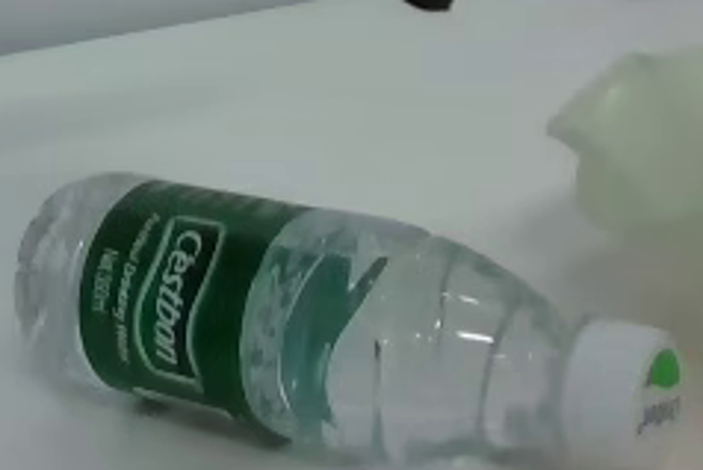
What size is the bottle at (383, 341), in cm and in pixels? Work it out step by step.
Physical size ~ 18.1 cm
Opposite edges: (19, 273), (681, 397)
Apparent size = sqrt((681 - 19)**2 + (397 - 273)**2) = 674 px
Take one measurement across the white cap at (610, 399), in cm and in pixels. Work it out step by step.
Physical size ~ 2.8 cm
Opposite edges: (564, 393), (681, 410)
Apparent size = sqrt((681 - 564)**2 + (410 - 393)**2) = 118 px
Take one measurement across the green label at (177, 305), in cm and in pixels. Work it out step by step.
Physical size ~ 5.6 cm
Opposite edges: (157, 398), (204, 190)
Apparent size = sqrt((204 - 157)**2 + (398 - 190)**2) = 213 px
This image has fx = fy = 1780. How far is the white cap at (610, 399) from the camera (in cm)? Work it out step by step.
Distance from the camera = focal length * physical size / apparent size = 1780 * 2.8 / 118 = 42.2 cm
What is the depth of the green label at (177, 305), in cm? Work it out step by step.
Distance from the camera = focal length * physical size / apparent size = 1780 * 5.6 / 213 = 46.8 cm
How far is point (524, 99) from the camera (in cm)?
72.8
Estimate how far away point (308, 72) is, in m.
0.796
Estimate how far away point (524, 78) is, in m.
0.754
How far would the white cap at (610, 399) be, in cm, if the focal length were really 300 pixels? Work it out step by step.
Distance from the camera = focal length * physical size / apparent size = 300 * 2.8 / 118 = 7.1 cm
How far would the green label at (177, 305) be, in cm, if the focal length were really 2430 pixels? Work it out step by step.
Distance from the camera = focal length * physical size / apparent size = 2430 * 5.6 / 213 = 63.9 cm
